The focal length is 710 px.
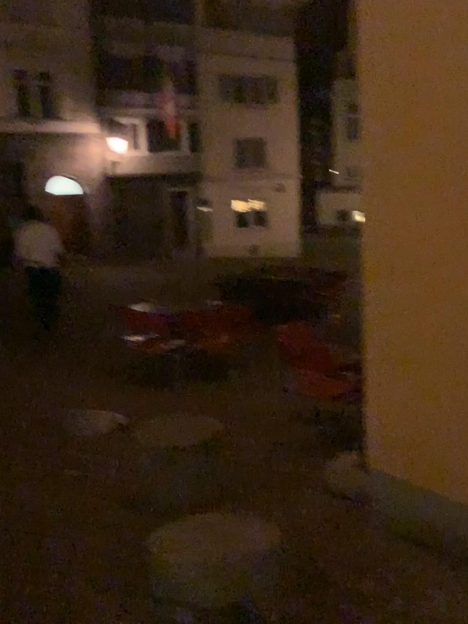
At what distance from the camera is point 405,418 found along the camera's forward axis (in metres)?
3.15

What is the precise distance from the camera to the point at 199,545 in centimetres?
248

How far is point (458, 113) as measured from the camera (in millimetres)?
2664

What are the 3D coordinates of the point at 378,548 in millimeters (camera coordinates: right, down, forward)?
(632, 1029, 3131)

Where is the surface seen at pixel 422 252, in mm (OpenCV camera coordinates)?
(782, -247, 2926)

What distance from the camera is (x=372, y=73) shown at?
9.59 feet

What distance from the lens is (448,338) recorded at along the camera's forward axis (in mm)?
2880

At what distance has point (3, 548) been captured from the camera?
343 cm

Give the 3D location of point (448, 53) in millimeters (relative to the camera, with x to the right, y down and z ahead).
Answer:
(821, -990, 2655)

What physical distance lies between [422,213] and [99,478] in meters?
2.54

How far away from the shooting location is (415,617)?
2.63 meters

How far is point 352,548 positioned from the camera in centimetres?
316

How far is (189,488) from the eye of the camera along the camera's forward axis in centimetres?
394
